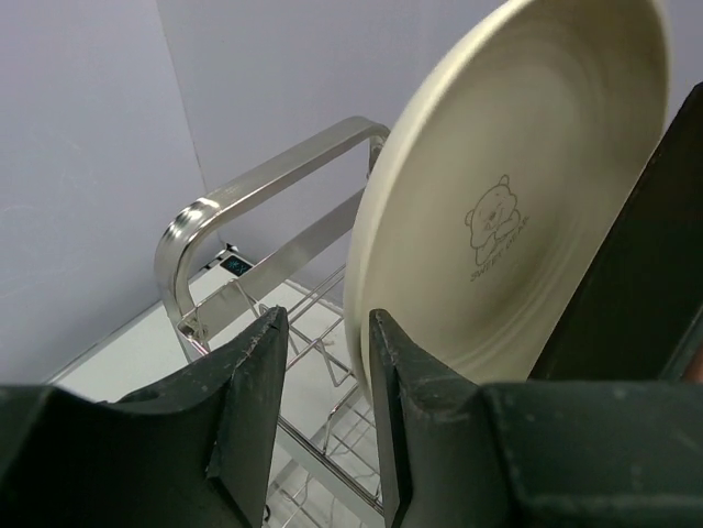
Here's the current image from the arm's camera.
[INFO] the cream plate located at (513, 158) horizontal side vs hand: right
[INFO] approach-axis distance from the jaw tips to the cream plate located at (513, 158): 9 cm
